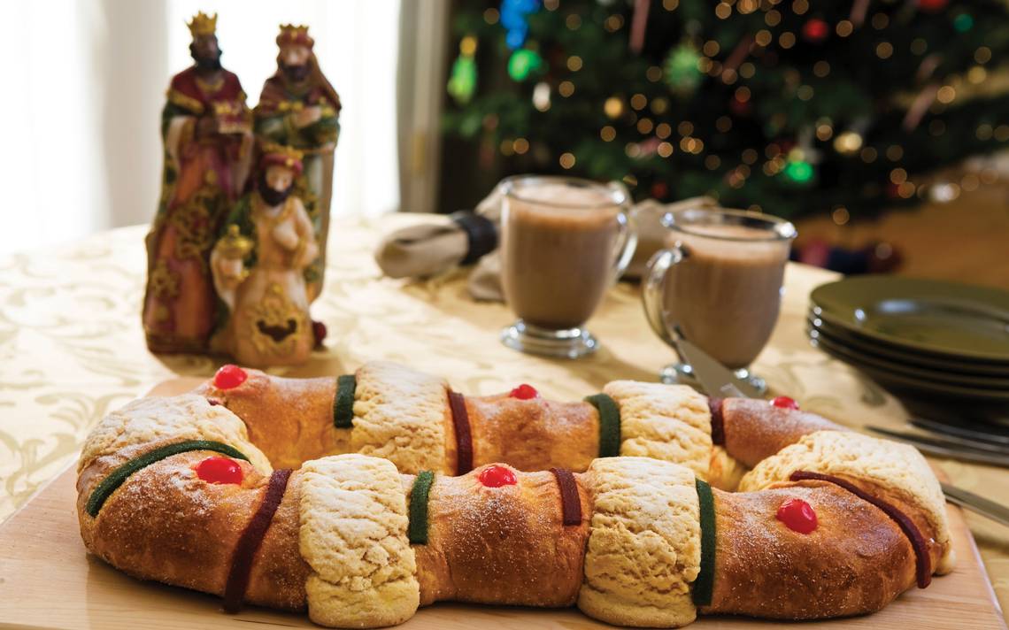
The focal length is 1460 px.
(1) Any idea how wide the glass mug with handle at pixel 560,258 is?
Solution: Approximately 0.092 meters.
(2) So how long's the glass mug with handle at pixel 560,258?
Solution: Somewhere around 0.131 meters.
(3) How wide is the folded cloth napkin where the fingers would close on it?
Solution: 0.091 meters or so.
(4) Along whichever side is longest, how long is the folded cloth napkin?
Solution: I make the folded cloth napkin about 0.285 meters.
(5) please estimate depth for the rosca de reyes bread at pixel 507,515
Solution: Estimated at 0.728 meters.
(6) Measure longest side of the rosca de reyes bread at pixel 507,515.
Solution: I'd guess 0.434 meters.
